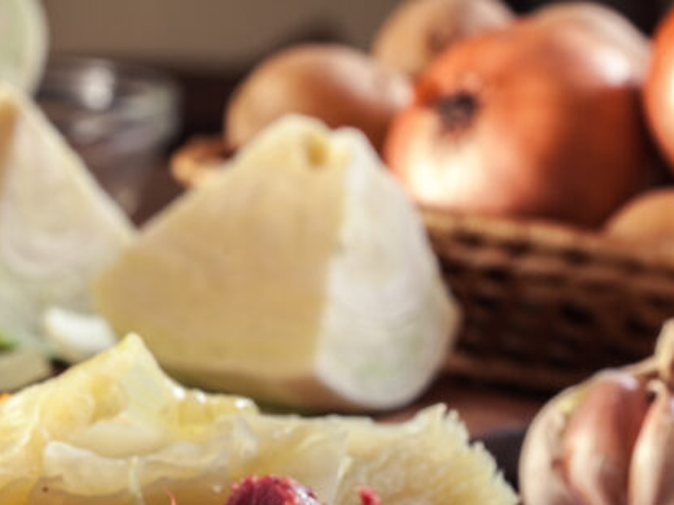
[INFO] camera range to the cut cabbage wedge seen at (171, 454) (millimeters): 612
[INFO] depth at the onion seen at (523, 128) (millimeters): 905
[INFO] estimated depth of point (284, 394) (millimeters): 887
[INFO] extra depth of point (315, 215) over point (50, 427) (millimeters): 279
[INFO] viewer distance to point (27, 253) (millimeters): 985
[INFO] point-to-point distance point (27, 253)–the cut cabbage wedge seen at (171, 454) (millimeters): 383
